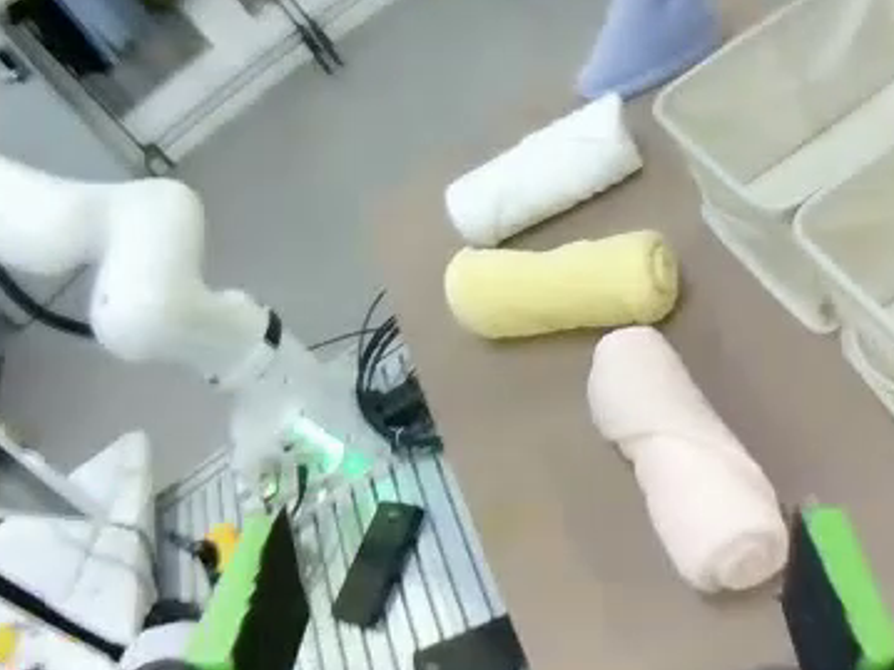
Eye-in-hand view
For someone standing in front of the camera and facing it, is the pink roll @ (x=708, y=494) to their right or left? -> Left.
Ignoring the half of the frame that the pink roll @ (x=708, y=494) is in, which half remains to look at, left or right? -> Left.
